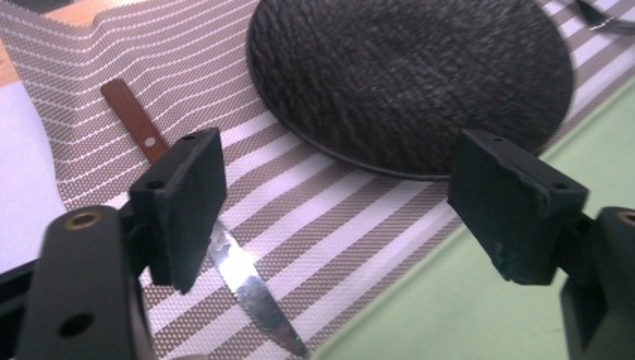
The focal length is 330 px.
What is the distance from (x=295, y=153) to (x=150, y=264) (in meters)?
0.127

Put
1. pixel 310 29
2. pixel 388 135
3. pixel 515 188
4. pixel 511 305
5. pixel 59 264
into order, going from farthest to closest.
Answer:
pixel 310 29 > pixel 388 135 > pixel 511 305 > pixel 515 188 > pixel 59 264

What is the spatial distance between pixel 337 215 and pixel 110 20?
0.227 meters

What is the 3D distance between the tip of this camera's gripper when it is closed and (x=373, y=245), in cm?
7.8

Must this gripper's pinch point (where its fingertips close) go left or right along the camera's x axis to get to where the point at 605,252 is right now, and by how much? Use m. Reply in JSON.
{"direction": "right", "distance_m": 0.053}

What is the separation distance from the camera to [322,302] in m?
0.158

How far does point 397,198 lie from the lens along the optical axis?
184 mm

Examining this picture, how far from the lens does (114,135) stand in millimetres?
201

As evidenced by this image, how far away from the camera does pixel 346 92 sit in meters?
0.202

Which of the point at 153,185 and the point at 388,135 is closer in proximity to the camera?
the point at 153,185

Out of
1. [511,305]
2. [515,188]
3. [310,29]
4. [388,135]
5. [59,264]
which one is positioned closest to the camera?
[59,264]

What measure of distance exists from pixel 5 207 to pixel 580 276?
255 mm

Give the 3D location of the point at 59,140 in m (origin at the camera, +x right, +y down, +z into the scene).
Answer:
(-0.152, -0.024, 0.189)

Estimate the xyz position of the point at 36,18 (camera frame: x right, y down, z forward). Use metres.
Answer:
(-0.187, -0.108, 0.216)

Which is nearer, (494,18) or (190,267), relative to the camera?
(190,267)

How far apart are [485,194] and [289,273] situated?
0.342 ft

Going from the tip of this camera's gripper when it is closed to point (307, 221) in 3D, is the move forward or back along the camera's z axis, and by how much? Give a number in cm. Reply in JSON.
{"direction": "forward", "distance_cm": 6.8}

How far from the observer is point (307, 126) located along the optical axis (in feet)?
0.591

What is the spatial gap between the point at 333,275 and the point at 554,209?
0.358 feet

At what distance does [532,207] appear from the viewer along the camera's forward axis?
0.077 m

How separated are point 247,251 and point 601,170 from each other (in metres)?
0.206

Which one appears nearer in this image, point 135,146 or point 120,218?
point 120,218

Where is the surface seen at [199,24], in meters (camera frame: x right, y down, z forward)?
(-0.090, -0.119, 0.247)

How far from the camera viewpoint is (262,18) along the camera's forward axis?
217 millimetres

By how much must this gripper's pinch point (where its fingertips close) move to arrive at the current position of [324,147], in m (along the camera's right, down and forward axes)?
(-0.001, -0.012, 0.064)

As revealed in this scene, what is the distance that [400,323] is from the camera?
151 mm

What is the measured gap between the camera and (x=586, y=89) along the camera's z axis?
218 mm
